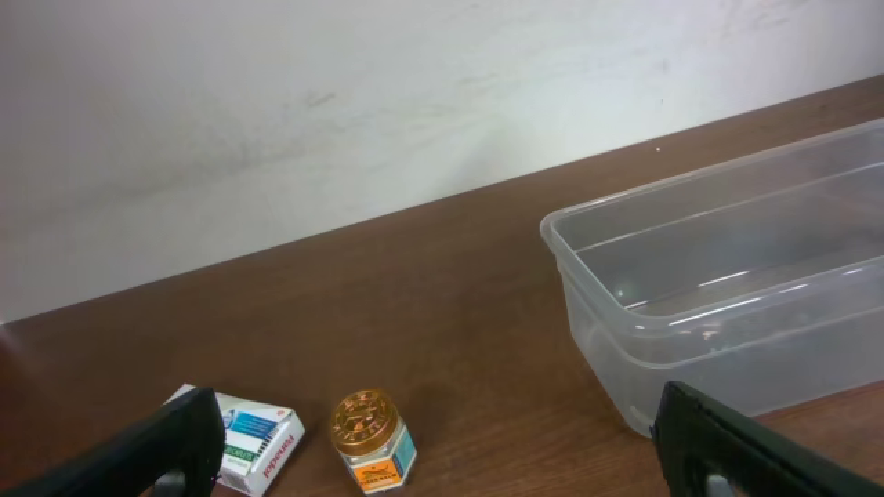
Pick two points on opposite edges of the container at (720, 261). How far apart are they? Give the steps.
Actual span ~ 16.0 cm
Edges: (709, 167), (777, 407)
Apparent span = sqrt((777 - 709)**2 + (407 - 167)**2) = 249 px
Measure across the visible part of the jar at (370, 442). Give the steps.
Actual span ~ 3.8 cm
Edges: (343, 458), (403, 424)
Apparent span = sqrt((403 - 343)**2 + (458 - 424)**2) = 69 px
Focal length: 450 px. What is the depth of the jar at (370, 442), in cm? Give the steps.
Depth = focal length * actual span / apparent span = 450 * 3.8 / 69 = 24.8 cm
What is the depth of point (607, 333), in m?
0.235
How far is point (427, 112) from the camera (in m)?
0.580
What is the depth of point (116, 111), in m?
0.518
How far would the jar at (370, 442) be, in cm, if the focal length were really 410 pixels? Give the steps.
Depth = focal length * actual span / apparent span = 410 * 3.8 / 69 = 22.6 cm
